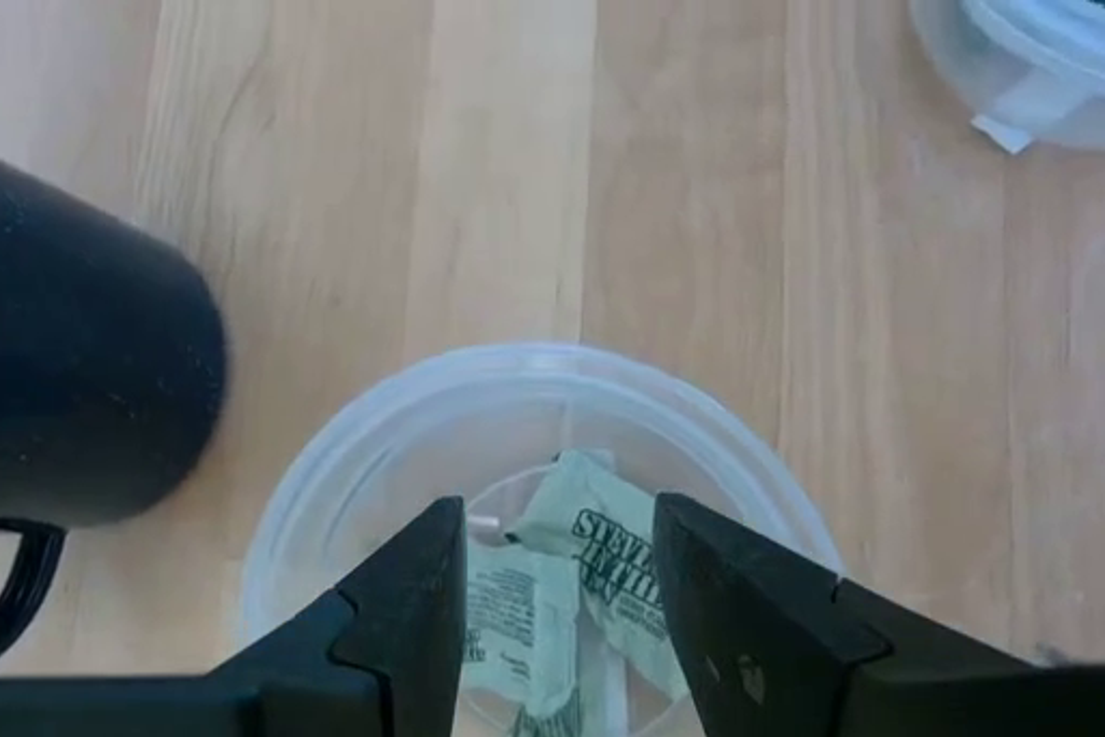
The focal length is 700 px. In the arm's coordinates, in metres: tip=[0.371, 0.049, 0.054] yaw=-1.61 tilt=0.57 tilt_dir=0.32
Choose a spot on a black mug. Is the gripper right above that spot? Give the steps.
Black mug: at (14, 343)
Going straight down, the gripper lands at: (586, 520)
Offset right in the picture ≈ -0.100 m
Offset up in the picture ≈ 0.032 m
Picture right, in the arm's axes = (cos(yaw), sin(yaw)) = (cos(-1.61), sin(-1.61)) = (-0.039, -0.999)
Picture up, in the arm's axes = (-sin(yaw), cos(yaw)) = (0.999, -0.039)
Move = offset right × picture right + offset up × picture up = -0.100 × (-0.039, -0.999) + 0.032 × (0.999, -0.039) = (0.036, 0.099) m
Goal = tip + move = (0.371, 0.049) + (0.036, 0.099) = (0.407, 0.148) m
Length of the move = √(0.036² + 0.099²) = 0.105 m
Lined up (within 0.02 m)? 0.105 ≥ 0.02, so no
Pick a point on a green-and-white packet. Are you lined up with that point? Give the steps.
Green-and-white packet: at (520, 582)
Going straight down, the gripper lands at: (586, 520)
Offset right in the picture ≈ -0.014 m
Offset up in the picture ≈ -0.014 m
Picture right, in the arm's axes = (cos(yaw), sin(yaw)) = (cos(-1.61), sin(-1.61)) = (-0.039, -0.999)
Picture up, in the arm's axes = (-sin(yaw), cos(yaw)) = (0.999, -0.039)
Move = offset right × picture right + offset up × picture up = -0.014 × (-0.039, -0.999) + (-0.014) × (0.999, -0.039) = (-0.013, 0.015) m
Goal = tip + move = (0.371, 0.049) + (-0.013, 0.015) = (0.358, 0.064) m
Length of the move = √((-0.013)² + 0.015²) = 0.01985 m
Lined up (within 0.02 m)? 0.01985 < 0.02, so yes
